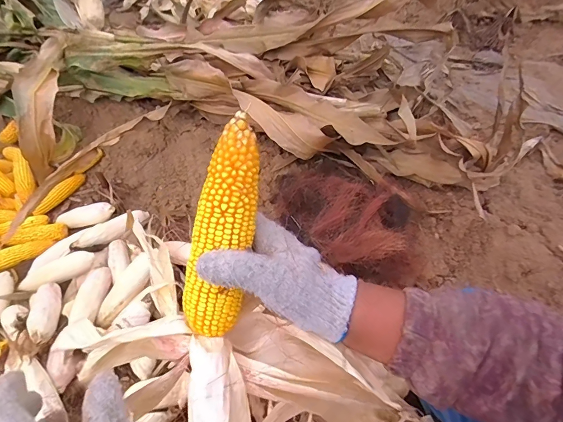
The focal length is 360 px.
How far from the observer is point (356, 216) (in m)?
0.801

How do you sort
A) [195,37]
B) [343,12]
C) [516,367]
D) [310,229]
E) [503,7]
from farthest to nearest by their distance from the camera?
[503,7] → [195,37] → [343,12] → [310,229] → [516,367]

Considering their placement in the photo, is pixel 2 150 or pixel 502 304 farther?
pixel 2 150

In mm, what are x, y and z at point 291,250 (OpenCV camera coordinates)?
(9, 35, 313)

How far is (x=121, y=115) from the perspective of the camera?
1237 millimetres

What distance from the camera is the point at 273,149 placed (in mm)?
1052

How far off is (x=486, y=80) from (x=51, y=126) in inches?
59.72

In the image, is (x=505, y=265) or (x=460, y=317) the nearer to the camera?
(x=460, y=317)

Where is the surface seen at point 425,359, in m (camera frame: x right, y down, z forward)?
(0.119, 0.123, 0.296)

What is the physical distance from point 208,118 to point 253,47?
263 millimetres

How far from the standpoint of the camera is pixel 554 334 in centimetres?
28.7

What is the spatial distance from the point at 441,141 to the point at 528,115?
545mm

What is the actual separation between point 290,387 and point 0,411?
0.731 feet

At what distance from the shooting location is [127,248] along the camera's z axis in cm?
93.9

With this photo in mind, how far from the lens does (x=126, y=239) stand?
0.945m

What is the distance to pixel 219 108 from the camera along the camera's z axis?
3.558 ft

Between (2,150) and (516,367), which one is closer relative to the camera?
(516,367)

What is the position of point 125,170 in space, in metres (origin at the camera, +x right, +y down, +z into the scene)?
(-0.512, -0.131, 1.167)

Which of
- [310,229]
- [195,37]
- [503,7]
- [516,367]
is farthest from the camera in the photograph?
[503,7]

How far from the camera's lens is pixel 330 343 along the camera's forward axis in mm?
331

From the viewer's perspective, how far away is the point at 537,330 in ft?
0.931

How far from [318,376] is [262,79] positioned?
902mm

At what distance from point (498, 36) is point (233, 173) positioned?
1788mm
